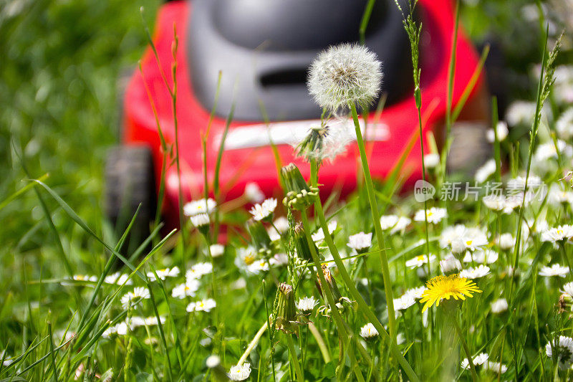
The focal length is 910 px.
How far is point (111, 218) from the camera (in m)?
1.21
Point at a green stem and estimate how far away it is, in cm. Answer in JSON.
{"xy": [376, 228], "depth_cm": 57.4}
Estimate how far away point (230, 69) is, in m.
1.29
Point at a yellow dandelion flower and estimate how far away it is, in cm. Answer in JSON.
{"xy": [448, 289], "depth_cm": 57.2}
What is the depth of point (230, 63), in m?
1.30
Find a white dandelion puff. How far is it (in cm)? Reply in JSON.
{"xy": [344, 77], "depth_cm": 55.5}
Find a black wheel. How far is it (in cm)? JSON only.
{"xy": [130, 191], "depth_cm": 119.3}
